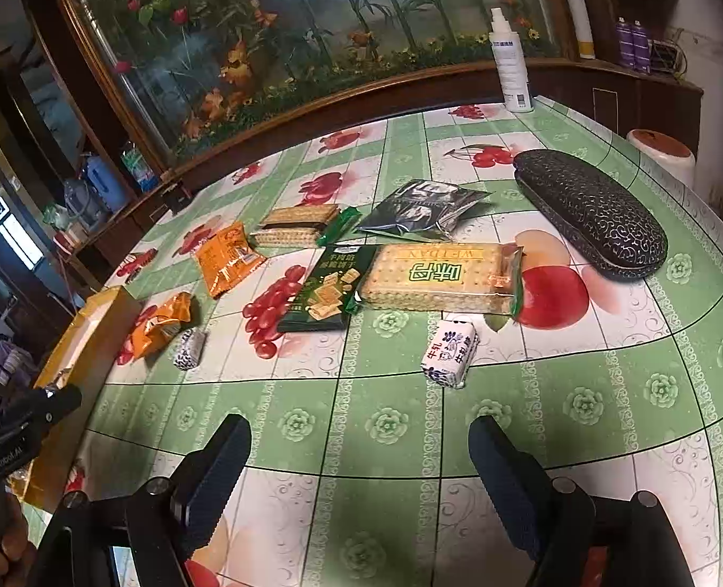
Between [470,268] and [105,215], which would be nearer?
[470,268]

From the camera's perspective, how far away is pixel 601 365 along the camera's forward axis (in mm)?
133

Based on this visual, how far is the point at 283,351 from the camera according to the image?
21.3cm

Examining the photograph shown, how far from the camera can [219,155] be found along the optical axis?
1.210 m

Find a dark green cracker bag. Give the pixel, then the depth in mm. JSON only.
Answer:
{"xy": [327, 294], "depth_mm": 224}

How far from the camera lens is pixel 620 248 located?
0.472ft

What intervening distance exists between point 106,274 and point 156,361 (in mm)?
2137

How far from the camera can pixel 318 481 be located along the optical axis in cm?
14.3

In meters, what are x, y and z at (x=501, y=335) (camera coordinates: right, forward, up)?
(0.077, 0.168, -0.022)

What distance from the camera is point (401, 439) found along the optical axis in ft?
0.479

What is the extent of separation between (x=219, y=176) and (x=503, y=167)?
130.7cm

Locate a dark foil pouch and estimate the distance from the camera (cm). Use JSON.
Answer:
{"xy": [424, 208], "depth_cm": 24.2}

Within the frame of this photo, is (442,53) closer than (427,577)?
No

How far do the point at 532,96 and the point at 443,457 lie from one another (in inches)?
20.19

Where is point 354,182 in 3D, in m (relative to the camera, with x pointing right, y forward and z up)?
(-0.008, 0.368, 0.130)

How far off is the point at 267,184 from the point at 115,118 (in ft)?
4.930

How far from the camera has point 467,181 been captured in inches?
11.49

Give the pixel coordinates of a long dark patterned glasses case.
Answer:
(590, 219)

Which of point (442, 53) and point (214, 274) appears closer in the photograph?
point (214, 274)

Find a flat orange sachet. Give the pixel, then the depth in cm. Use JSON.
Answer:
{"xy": [226, 256], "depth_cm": 30.5}

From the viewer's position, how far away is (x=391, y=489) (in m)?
0.129

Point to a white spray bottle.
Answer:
[510,59]

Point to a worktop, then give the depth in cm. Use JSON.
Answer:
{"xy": [590, 406], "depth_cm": 12.2}
